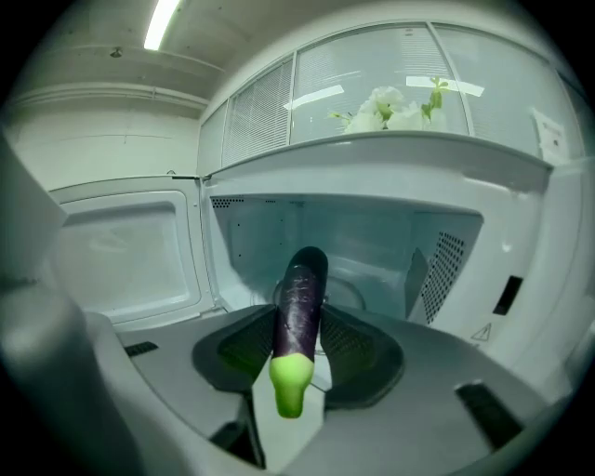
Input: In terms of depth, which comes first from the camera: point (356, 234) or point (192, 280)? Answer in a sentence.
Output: Pretty sure it's point (192, 280).
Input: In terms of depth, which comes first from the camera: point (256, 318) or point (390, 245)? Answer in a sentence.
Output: Pretty sure it's point (256, 318).
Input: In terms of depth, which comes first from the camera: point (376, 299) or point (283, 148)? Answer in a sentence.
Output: Pretty sure it's point (283, 148).
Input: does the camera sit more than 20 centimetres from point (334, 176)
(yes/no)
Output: no
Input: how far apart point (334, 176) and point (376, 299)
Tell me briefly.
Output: 26.0 centimetres
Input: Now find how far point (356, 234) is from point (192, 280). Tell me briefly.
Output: About 36.5 centimetres apart.
